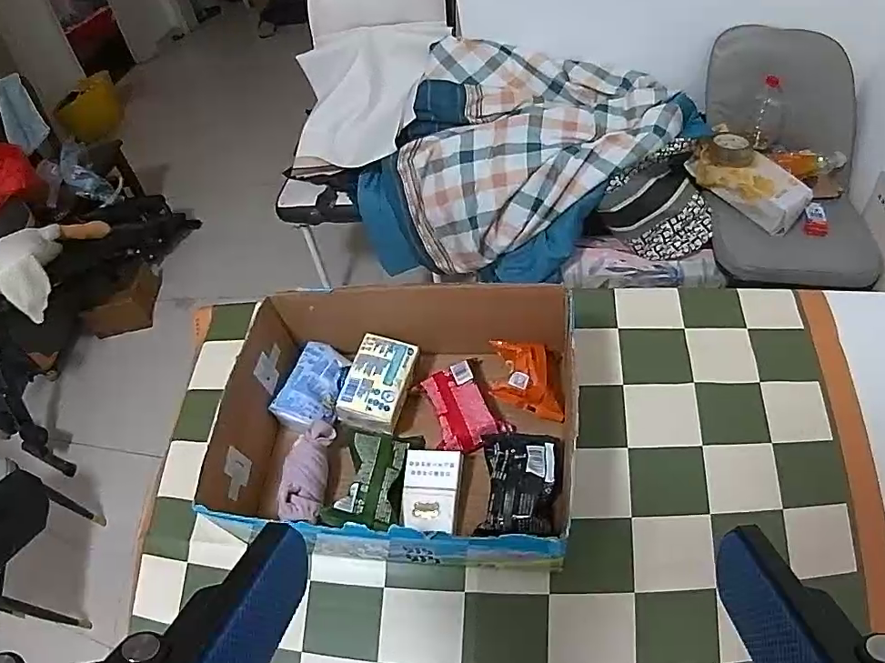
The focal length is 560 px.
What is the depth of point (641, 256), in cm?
122.4
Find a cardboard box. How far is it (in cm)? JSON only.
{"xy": [127, 311], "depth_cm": 169.2}
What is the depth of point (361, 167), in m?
1.259
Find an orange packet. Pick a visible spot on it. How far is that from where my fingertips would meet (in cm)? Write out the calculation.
Where the fingertips would meet: at (514, 530), depth ~ 12.9 cm
Orange packet: at (531, 388), depth ~ 56.8 cm
Forward = object depth - fingertip depth = 56.8 - 12.9 = 43.9 cm
Right of the fingertips ~ 2.1 cm
Down from the fingertips ~ -2.4 cm
Straight-line distance = sqrt(forward**2 + right**2 + down**2) = sqrt(43.9**2 + 2.1**2 + (-2.4)**2) = 44.0 cm
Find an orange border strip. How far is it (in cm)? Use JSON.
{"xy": [869, 520], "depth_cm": 50.5}
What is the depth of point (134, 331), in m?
1.755
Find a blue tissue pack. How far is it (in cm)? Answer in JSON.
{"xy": [304, 401], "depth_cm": 58.6}
